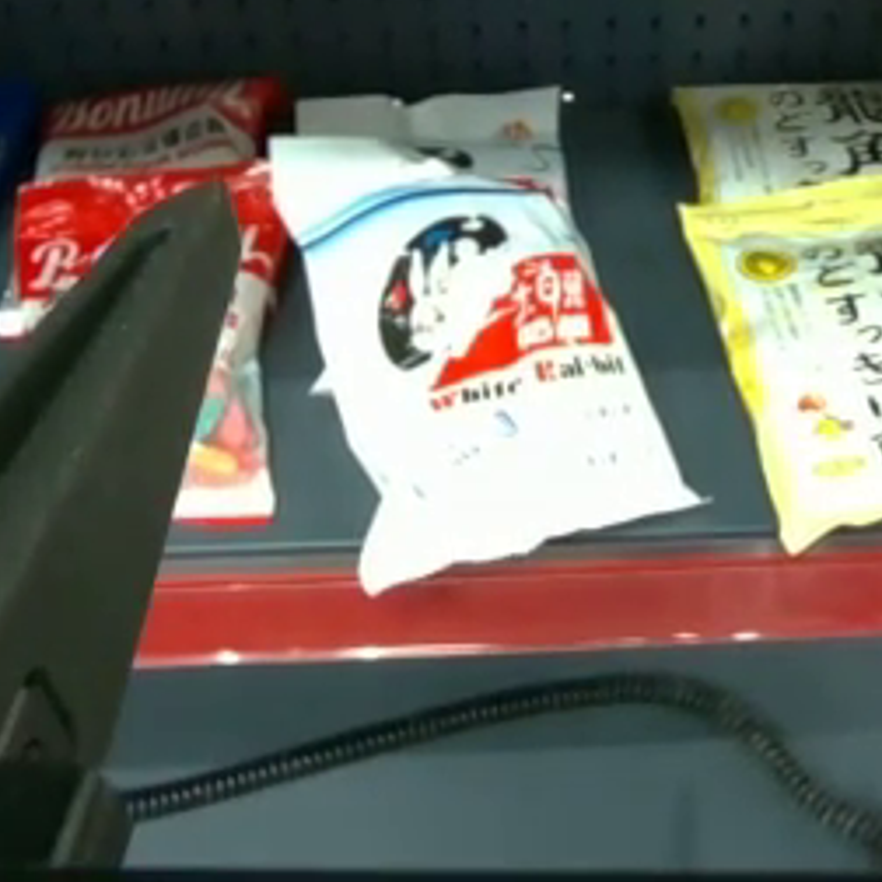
To fit around the white bag at [481, 344], the fingers should spread 5 inches.
The white bag at [481, 344] and the yellow bag at [862, 344] sit about 7 inches from each other.
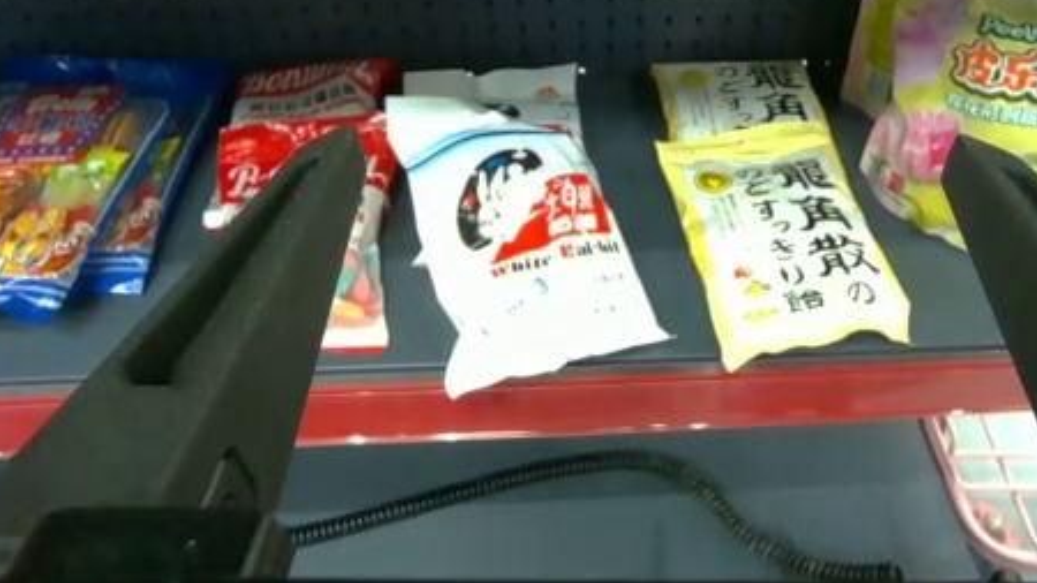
To fit around the white candy bag, the fingers should spread 5 inches.
The white candy bag and the pink-green pouch sit about 13 inches from each other.
